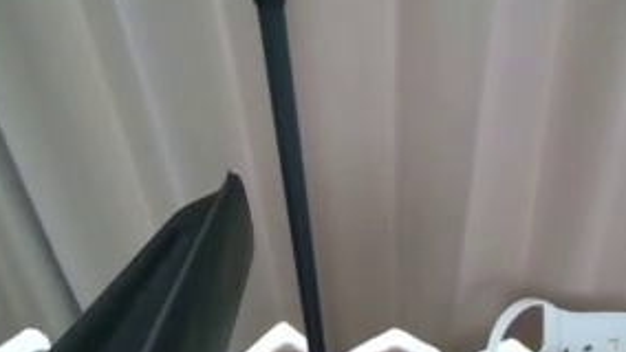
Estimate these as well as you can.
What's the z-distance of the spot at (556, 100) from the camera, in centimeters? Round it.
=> The spot at (556, 100) sits about 90cm away.
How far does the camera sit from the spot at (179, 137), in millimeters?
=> 995mm or so.
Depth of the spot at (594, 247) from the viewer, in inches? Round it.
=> I'd say 39in.
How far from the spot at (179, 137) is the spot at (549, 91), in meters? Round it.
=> 0.48m
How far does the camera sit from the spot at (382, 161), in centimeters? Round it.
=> Around 104cm.
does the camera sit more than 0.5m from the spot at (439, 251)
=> Yes
